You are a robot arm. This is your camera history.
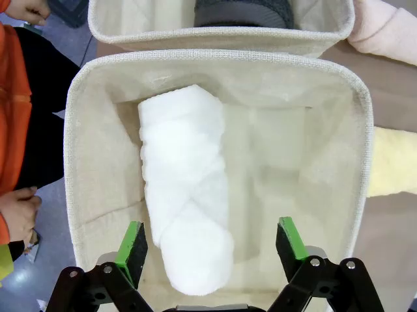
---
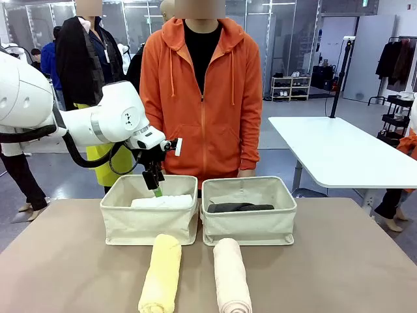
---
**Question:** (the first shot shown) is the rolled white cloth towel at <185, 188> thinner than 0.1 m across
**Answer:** yep

